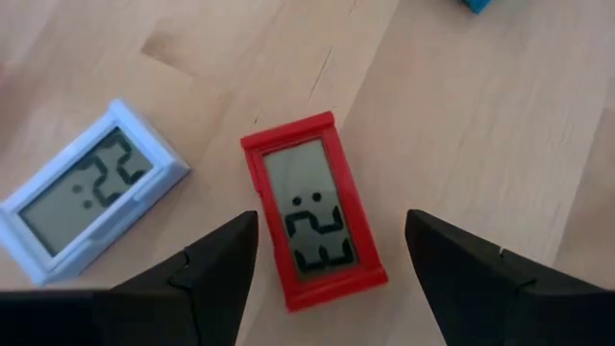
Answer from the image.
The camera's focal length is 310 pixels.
The sideways and vertical offset from the gripper's axis to the small red flat-screened clock at x=312, y=209 is 0.3 in to the left and 0.1 in up.
